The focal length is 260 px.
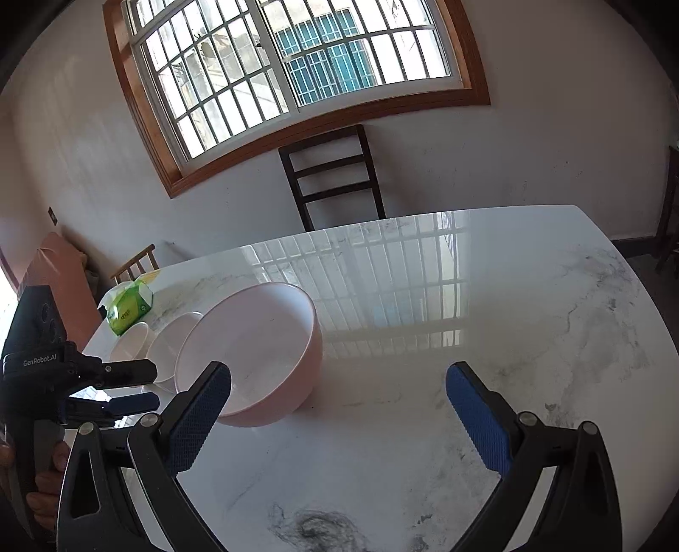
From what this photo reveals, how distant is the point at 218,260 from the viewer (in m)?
0.56

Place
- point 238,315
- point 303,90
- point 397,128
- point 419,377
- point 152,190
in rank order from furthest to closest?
1. point 152,190
2. point 303,90
3. point 397,128
4. point 238,315
5. point 419,377

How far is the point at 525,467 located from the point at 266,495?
8.37 inches

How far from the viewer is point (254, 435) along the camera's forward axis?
0.22 metres

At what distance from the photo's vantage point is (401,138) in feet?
2.65

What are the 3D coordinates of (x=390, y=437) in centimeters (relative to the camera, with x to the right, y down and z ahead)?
(4.3, 12.1, 18.5)

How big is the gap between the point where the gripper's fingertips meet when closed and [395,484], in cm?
12.0

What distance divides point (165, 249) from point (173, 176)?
0.48 m

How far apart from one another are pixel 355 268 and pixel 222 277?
28.4cm

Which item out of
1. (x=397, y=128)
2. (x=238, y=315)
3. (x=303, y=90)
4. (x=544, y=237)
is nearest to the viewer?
(x=238, y=315)

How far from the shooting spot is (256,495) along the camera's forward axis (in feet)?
0.55

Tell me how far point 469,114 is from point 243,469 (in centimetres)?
108.9

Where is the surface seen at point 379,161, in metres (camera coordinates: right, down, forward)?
(0.152, -0.476, 0.879)

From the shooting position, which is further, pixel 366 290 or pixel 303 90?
pixel 303 90

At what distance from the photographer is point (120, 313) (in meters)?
0.46

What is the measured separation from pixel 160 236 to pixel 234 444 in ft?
4.88

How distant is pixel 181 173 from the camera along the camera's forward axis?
109.4 cm

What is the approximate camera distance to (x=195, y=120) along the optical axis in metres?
1.01

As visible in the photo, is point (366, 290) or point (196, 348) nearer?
point (196, 348)

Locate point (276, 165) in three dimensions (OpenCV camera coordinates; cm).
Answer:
(-24.9, -49.9, 94.6)

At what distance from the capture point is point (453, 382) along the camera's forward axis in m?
0.10

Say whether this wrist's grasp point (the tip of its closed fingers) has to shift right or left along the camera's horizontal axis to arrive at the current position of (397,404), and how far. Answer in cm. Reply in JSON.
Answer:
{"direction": "right", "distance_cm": 5.0}

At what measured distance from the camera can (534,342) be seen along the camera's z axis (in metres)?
0.20

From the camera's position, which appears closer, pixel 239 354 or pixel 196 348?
pixel 196 348

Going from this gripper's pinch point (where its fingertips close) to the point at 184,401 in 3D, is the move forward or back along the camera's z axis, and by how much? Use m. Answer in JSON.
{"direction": "back", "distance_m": 0.056}

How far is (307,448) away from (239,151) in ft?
3.53

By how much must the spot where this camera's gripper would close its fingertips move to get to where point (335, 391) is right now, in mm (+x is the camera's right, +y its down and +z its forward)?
(-3, 61, 106)
